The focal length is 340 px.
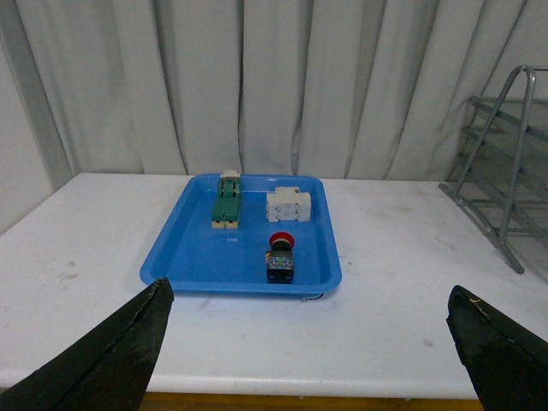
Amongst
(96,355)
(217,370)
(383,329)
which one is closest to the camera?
(96,355)

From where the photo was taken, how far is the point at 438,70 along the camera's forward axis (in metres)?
0.596

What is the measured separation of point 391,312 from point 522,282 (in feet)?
0.701

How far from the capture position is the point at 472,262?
20.32 inches

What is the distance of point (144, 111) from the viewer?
2.133ft

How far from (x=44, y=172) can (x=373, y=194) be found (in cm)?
64.6

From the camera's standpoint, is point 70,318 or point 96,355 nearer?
point 96,355

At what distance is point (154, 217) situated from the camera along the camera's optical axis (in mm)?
606

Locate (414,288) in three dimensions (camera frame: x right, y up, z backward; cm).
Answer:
(19.2, -10.7, -46.4)

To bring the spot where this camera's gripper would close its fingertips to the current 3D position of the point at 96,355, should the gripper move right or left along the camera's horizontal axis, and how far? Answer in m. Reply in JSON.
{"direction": "left", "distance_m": 0.044}

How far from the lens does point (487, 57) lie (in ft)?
1.921

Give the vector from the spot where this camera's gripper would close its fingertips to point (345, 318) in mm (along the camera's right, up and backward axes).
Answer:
(79, -110, -315)

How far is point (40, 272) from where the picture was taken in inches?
18.86

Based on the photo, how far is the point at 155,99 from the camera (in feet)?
2.089

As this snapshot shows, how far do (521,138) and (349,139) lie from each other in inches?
11.40

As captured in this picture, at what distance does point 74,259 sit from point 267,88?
0.429m

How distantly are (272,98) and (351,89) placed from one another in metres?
0.145

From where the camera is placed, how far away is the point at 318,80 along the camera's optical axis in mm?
610

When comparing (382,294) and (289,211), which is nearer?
(382,294)

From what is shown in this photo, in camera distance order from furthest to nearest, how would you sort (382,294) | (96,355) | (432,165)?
(432,165) > (382,294) > (96,355)

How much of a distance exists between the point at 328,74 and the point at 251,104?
0.491 ft

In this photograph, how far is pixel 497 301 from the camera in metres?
0.448

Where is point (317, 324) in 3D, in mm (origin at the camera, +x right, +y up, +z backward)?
(52, -135, -407)

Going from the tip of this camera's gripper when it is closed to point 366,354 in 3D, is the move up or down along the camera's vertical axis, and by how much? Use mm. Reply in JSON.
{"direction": "down", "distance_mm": 137}

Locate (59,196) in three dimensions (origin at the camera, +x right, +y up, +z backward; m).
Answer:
(-0.421, 0.028, -0.666)

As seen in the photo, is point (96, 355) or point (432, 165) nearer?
point (96, 355)

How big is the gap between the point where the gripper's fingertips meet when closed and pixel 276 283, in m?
0.328
